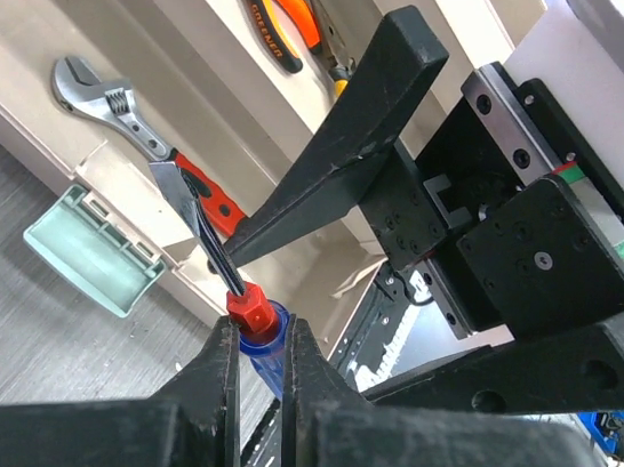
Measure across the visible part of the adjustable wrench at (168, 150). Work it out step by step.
Actual size ≈ 21.3 cm
Opposite edges: (56, 62), (239, 207)
Apparent size = √((239 - 56)² + (207 - 62)²) = 233 px
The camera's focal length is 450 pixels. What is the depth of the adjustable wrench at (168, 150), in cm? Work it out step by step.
Depth = focal length · actual size / apparent size = 450 · 21.3 / 233 = 41.1 cm
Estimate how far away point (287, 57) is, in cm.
37.6
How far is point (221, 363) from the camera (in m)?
0.101
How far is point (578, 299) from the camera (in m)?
0.123
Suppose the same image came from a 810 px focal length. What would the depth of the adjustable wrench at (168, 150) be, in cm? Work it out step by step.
Depth = focal length · actual size / apparent size = 810 · 21.3 / 233 = 74.0 cm
